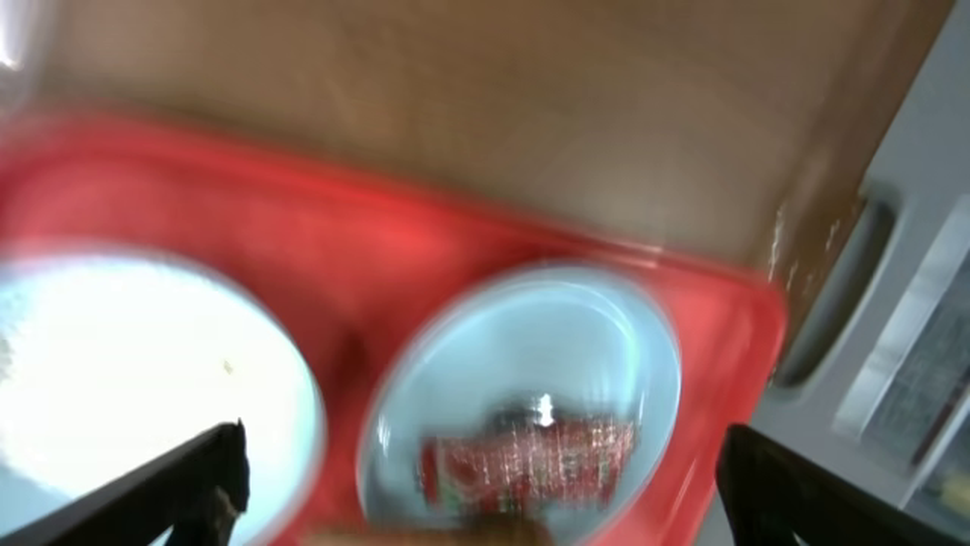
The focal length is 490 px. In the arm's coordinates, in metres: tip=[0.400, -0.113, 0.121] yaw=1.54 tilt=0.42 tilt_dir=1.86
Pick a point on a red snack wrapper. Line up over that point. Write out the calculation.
Red snack wrapper: at (510, 470)
Spot straight below the gripper: (365, 263)
Offset right in the picture ≈ 0.066 m
Offset up in the picture ≈ -0.119 m
Picture right, in the arm's axes = (cos(yaw), sin(yaw)) = (cos(1.54), sin(1.54)) = (0.031, 1.000)
Picture up, in the arm's axes = (-sin(yaw), cos(yaw)) = (-1.000, 0.031)
Move = offset right · picture right + offset up · picture up = 0.066 · (0.031, 1.000) + (-0.119) · (-1.000, 0.031) = (0.121, 0.062) m
Goal = tip + move = (0.400, -0.113) + (0.121, 0.062) = (0.521, -0.051) m
Length of the move = √(0.121² + 0.062²) = 0.136 m
Lined up before moving (within 0.02 m)? 0.136 ≥ 0.02, so no
